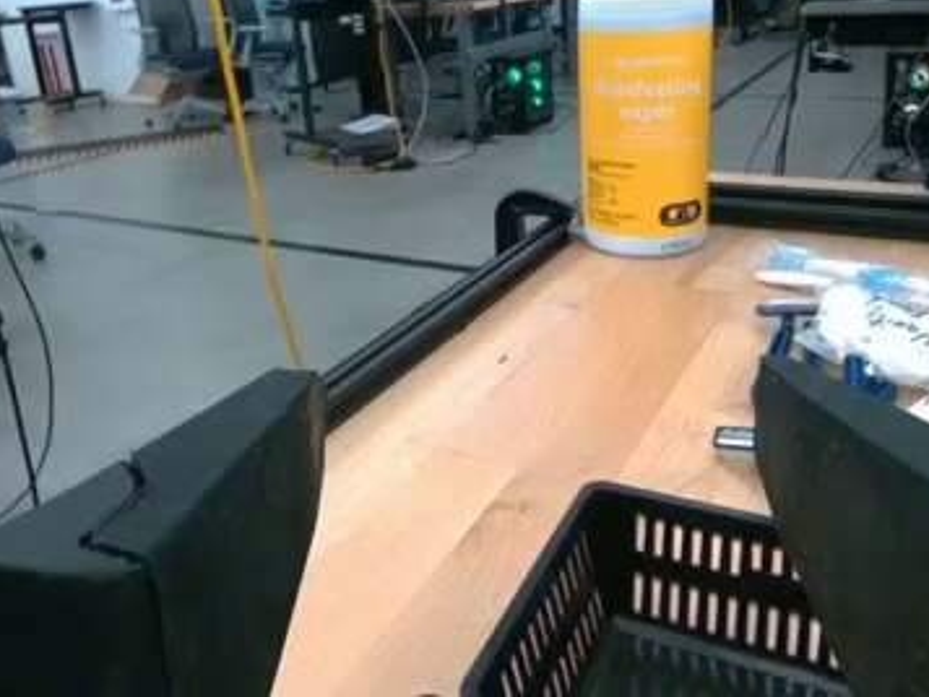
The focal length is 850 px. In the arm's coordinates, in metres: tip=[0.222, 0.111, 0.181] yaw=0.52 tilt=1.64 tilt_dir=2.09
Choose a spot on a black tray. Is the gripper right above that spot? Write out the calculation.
Black tray: at (657, 609)
Where the gripper would land: below the image
Error right in the image ~ 0.047 m
Error up in the image ~ 0.161 m
Image right, in the arm's axes = (cos(yaw), sin(yaw)) = (cos(0.52), sin(0.52)) = (0.868, 0.497)
Image up, in the arm's axes = (-sin(yaw), cos(yaw)) = (-0.497, 0.868)
Move = error right * image right + error up * image up = 0.047 * (0.868, 0.497) + 0.161 * (-0.497, 0.868) = (-0.039, 0.163) m
Goal = tip + move = (0.222, 0.111) + (-0.039, 0.163) = (0.183, 0.274) m
Distance to move = sqrt((-0.039)**2 + 0.163**2) = 0.168 m
Lined up (within 0.02 m)? 0.168 >= 0.02, so no
